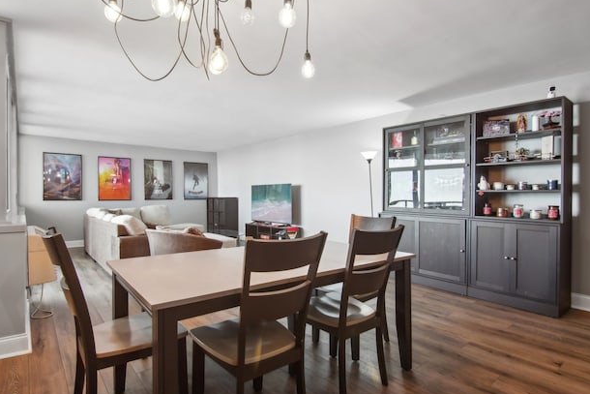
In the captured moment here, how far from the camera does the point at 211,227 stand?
8508mm

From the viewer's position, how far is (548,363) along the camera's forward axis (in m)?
2.26

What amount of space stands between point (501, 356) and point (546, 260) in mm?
1326

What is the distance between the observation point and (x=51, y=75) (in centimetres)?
317

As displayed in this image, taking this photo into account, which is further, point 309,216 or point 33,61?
point 309,216

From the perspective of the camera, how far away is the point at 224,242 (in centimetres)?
465

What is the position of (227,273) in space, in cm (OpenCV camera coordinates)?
(-34, 38, 162)

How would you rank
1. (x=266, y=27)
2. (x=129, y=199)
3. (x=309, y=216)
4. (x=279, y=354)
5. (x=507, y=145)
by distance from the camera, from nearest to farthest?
(x=279, y=354), (x=266, y=27), (x=507, y=145), (x=309, y=216), (x=129, y=199)

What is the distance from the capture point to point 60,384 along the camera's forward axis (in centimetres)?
194

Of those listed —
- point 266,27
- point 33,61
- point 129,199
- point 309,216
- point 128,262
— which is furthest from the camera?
point 129,199

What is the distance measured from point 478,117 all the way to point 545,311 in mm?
2078

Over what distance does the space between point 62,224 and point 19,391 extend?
19.3 ft

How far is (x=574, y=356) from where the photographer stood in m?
2.35

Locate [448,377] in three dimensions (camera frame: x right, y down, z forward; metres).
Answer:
(0.97, 1.14, 2.08)

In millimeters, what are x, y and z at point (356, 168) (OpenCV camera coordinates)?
(986, -452, 5265)

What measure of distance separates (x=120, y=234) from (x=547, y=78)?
5234mm

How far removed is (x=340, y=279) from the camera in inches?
71.3

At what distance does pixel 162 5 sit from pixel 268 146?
18.9ft

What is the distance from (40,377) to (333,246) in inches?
82.3

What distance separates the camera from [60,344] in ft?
8.10

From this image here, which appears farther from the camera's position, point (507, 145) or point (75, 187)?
point (75, 187)

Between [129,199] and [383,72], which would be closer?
[383,72]

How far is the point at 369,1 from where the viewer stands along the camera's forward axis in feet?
6.62
